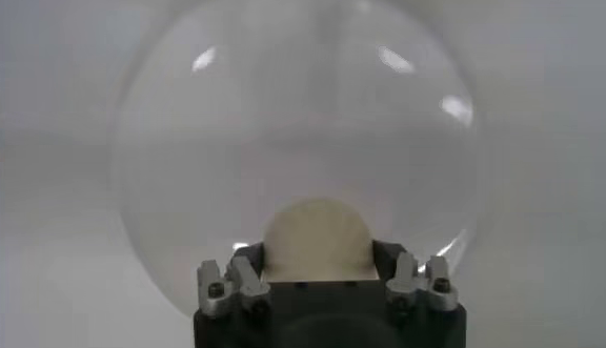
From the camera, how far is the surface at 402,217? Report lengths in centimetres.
Close to 31.3 cm.
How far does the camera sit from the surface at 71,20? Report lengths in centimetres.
Depth: 32.1 cm.
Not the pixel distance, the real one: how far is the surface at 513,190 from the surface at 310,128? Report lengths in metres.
roughly 0.200 m
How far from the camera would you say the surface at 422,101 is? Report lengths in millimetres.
It's roughly 311 mm from the lens.
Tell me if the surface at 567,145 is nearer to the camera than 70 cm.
yes
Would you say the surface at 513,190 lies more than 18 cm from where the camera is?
yes
